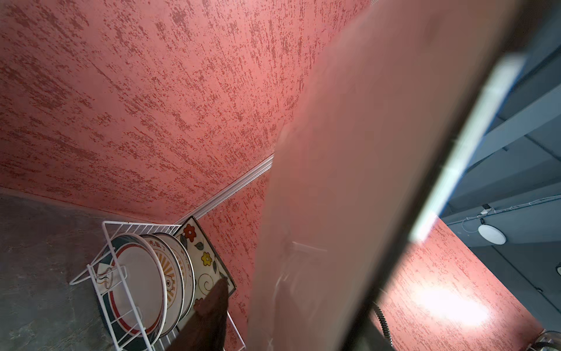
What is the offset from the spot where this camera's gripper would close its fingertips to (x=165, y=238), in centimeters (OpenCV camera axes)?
(-25.2, 8.3, 34.8)

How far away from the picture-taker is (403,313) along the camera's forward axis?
2.263ft

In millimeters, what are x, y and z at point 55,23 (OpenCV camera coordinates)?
(-303, -192, 268)

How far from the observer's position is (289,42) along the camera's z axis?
1.643ft

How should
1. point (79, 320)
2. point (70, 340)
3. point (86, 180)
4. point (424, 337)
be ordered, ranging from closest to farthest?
point (70, 340), point (79, 320), point (86, 180), point (424, 337)

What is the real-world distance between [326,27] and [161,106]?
0.460 meters

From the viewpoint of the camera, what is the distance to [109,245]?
1.182 ft

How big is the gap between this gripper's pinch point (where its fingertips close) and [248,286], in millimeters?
784

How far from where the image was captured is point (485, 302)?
0.674m

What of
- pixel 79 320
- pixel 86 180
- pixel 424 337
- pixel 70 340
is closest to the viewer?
pixel 70 340

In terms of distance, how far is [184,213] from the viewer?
0.851 metres

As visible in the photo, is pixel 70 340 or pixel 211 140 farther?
pixel 211 140

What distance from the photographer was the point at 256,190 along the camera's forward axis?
91.3 centimetres

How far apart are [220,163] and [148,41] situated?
433mm

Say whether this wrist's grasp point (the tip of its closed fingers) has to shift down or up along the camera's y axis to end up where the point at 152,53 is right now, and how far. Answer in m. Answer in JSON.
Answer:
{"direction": "up", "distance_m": 0.253}

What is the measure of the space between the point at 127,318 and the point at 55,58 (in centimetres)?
43.6

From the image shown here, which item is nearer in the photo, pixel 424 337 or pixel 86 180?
pixel 86 180

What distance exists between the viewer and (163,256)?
383 millimetres

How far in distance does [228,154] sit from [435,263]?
33.37 inches

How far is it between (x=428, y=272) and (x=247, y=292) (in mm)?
680

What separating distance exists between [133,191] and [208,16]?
1.600ft

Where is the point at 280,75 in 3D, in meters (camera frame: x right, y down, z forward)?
(0.008, -0.267, 0.568)

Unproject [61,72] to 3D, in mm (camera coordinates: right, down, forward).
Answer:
(-337, -149, 306)

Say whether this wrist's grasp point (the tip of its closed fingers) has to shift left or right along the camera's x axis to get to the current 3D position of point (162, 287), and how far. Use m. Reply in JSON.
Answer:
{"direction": "left", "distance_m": 0.195}

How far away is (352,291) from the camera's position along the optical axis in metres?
0.123

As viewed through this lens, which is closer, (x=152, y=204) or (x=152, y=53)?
(x=152, y=53)

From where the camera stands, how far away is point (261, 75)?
0.527 m
